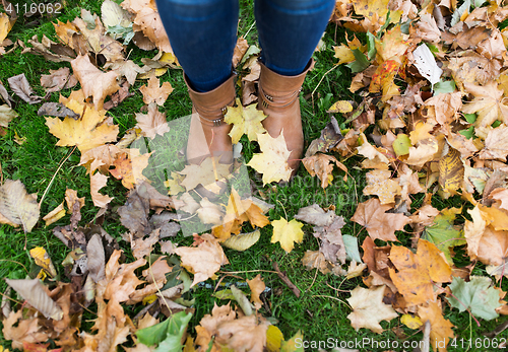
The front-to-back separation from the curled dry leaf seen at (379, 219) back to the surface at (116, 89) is 10.4 cm.
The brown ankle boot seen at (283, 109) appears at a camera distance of 69.1 cm.
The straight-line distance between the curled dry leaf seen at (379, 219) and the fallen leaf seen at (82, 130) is 64.0 cm.
